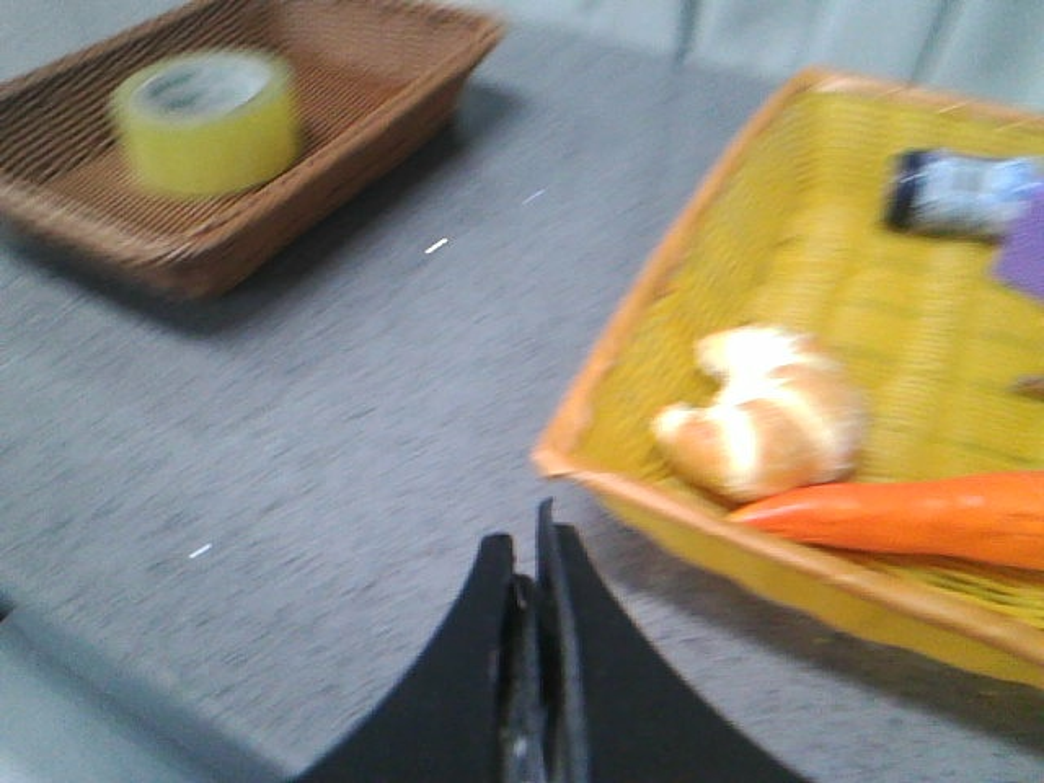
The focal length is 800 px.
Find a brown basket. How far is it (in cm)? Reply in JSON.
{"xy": [382, 66], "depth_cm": 66.1}
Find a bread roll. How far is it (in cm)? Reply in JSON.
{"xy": [780, 428], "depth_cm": 33.3}
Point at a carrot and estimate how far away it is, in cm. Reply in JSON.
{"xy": [984, 517], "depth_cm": 31.5}
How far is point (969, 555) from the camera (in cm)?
32.1
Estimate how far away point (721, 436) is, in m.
0.334
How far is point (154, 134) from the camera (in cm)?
49.8
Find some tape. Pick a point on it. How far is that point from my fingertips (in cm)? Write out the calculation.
Where the fingertips would meet: at (537, 592), depth ≈ 11.7 cm
Tape: at (204, 121), depth ≈ 50.0 cm
Forward = object depth − fingertip depth = 50.0 − 11.7 = 38.3 cm
Right of the fingertips ≈ -19.6 cm
Down from the fingertips ≈ -18.7 cm
Straight-line distance = √(forward² + right² + down²) = √(38.3² + (-19.6)² + (-18.7)²) = 46.9 cm
